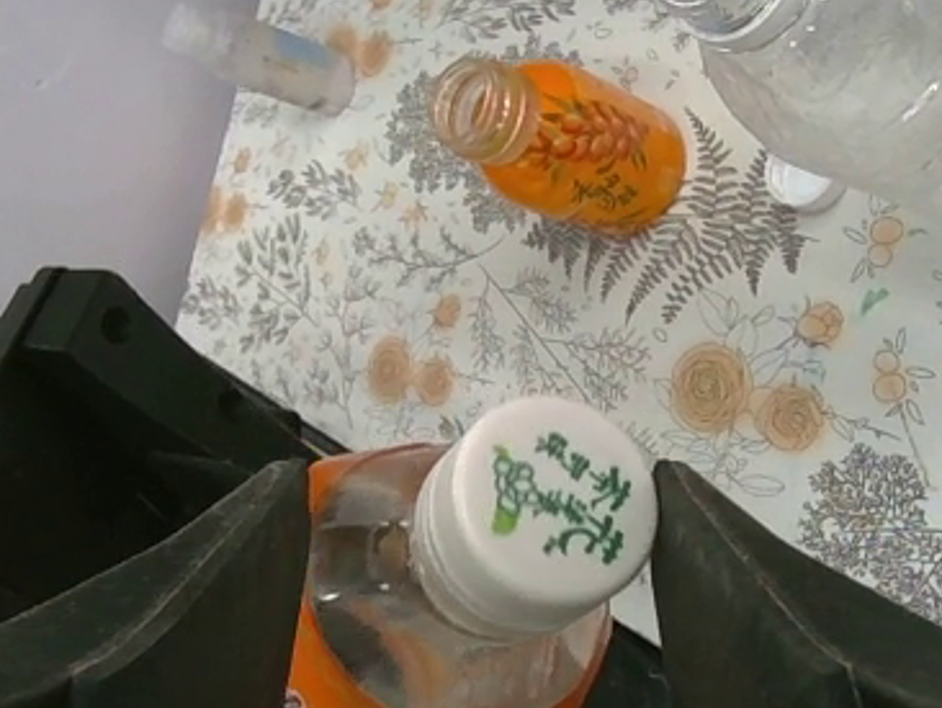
Please indicate whether the robot's gripper is to the left or right of the slim orange bottle at (564, 142) in the image. Return JSON. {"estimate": "left"}
With respect to the picture, does the slim orange bottle at (564, 142) head down or up to reach the white cap at (534, 521)? Return JSON. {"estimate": "down"}
What depth direction, closer to the camera or farther from it, takes the slim orange bottle at (564, 142) to the white cap at (534, 521)? Return JSON. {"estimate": "closer"}
